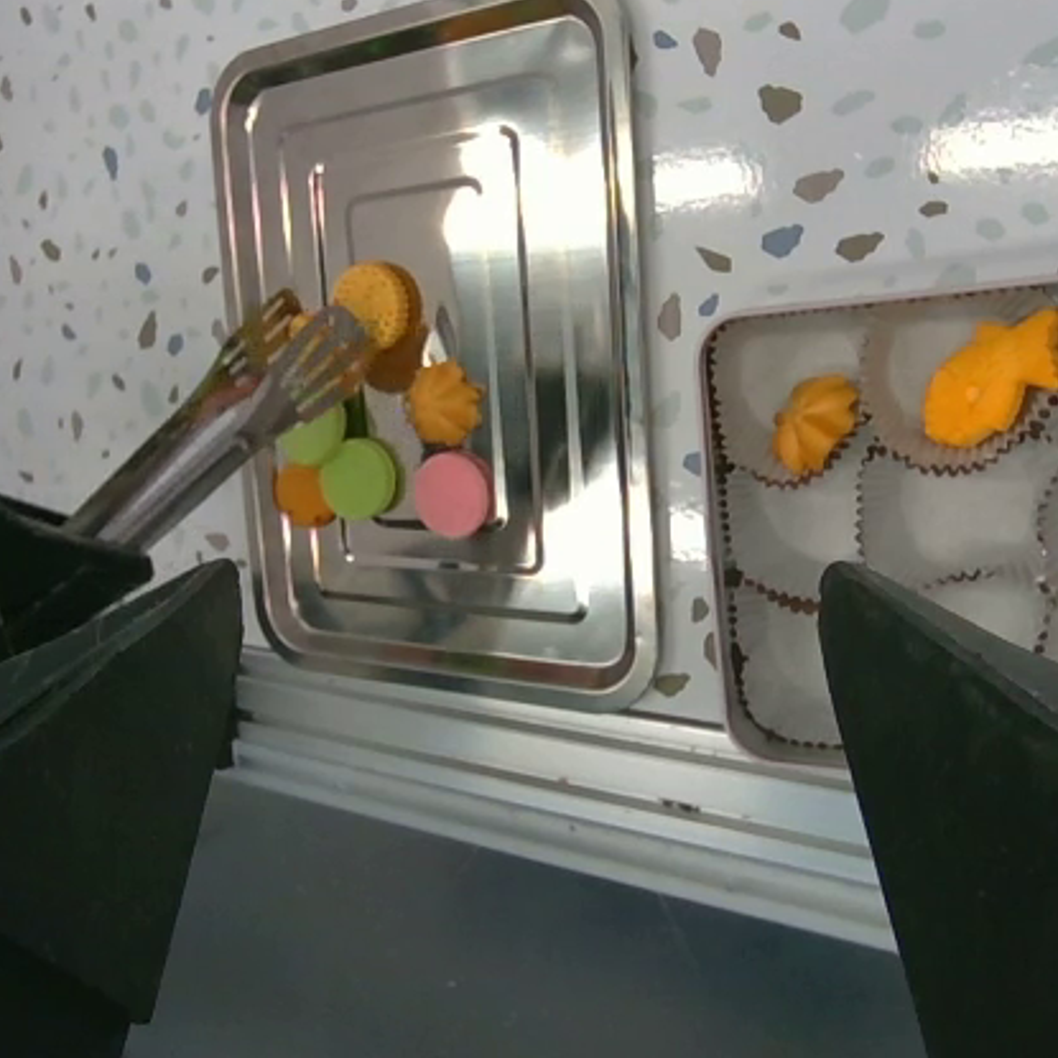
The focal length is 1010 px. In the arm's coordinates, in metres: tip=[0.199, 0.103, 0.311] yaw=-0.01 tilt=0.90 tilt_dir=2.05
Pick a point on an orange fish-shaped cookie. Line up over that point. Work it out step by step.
Orange fish-shaped cookie: at (980, 386)
Going straight down, the gripper lands at: (898, 441)
Error right in the picture ~ 0.028 m
Error up in the picture ~ 0.021 m
Picture right, in the arm's axes = (cos(yaw), sin(yaw)) = (cos(-0.01), sin(-0.01)) = (1.000, -0.010)
Picture up, in the arm's axes = (-sin(yaw), cos(yaw)) = (0.010, 1.000)
Move = error right * picture right + error up * picture up = 0.028 * (1.000, -0.010) + 0.021 * (0.010, 1.000) = (0.028, 0.021) m
Target = tip + move = (0.199, 0.103) + (0.028, 0.021) = (0.227, 0.124) m
Distance to move = sqrt(0.028**2 + 0.021**2) = 0.035 m
Lined up to begin with (within 0.02 m)? 0.035 >= 0.02, so no
